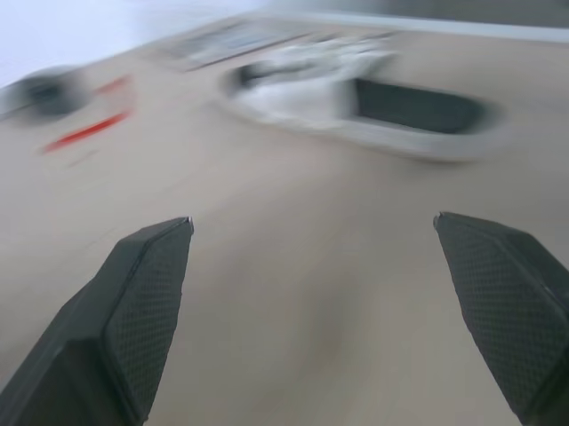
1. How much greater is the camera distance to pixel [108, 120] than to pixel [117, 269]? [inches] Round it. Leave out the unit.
13
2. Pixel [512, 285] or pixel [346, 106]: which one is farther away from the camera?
pixel [346, 106]
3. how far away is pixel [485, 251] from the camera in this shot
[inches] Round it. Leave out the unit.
3
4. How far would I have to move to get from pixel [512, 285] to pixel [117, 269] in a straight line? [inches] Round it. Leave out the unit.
3
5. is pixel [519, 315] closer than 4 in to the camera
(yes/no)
yes
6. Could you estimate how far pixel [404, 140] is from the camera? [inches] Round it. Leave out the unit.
10
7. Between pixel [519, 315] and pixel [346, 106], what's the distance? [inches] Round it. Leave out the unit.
10
